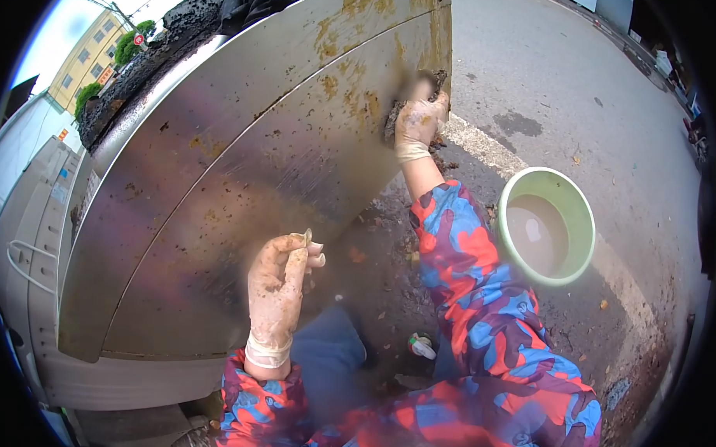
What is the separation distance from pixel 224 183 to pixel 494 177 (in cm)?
95.4

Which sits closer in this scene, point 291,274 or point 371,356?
point 291,274

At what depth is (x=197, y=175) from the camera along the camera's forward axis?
0.569ft

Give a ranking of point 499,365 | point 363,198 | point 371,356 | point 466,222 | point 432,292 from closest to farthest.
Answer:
point 499,365
point 466,222
point 432,292
point 363,198
point 371,356

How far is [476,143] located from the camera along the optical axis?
0.92 meters

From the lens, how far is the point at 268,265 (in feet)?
0.78

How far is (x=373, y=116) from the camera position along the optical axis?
313mm

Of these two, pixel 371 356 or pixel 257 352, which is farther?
pixel 371 356

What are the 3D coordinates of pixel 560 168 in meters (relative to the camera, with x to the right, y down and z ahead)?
(0.925, -0.246, 0.767)

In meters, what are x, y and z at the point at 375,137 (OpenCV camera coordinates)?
(0.027, -0.132, 0.347)

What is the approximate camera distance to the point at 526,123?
2.943ft

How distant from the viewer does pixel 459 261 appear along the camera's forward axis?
28.9 centimetres

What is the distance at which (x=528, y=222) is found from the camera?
1.925ft

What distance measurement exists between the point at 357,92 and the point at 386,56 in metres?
0.07

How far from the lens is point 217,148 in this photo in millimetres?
174

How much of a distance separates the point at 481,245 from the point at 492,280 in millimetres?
50

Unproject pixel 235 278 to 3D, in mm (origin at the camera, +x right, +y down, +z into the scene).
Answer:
(-170, 78, 295)

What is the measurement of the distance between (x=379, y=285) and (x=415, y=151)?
0.59 m

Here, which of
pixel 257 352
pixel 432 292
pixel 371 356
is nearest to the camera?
pixel 257 352

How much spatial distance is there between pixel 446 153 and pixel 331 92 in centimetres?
83.8

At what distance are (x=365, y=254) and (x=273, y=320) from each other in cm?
65.1

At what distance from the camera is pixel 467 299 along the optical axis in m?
0.27

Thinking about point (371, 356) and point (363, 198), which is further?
point (371, 356)
